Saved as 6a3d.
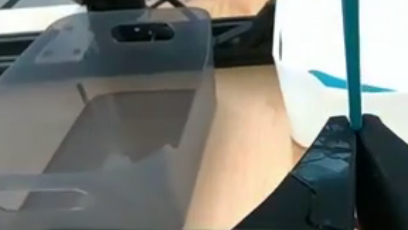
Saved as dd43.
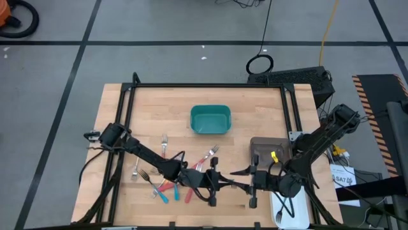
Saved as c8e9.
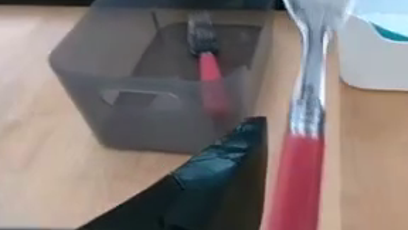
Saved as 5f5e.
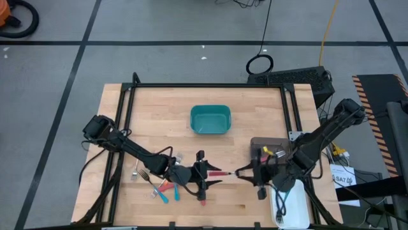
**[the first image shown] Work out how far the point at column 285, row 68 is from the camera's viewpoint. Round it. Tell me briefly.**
Roughly 32 cm from the viewpoint.

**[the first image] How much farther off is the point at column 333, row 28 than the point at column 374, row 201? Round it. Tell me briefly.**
by 33 cm

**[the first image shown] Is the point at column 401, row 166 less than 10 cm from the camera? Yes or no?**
Yes

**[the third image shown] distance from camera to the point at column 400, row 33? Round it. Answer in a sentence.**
The point at column 400, row 33 sits about 43 cm away.

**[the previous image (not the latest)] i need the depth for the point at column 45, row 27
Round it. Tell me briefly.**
Maybe 54 cm.

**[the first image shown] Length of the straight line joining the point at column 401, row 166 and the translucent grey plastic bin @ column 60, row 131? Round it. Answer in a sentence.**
They're about 38 cm apart.

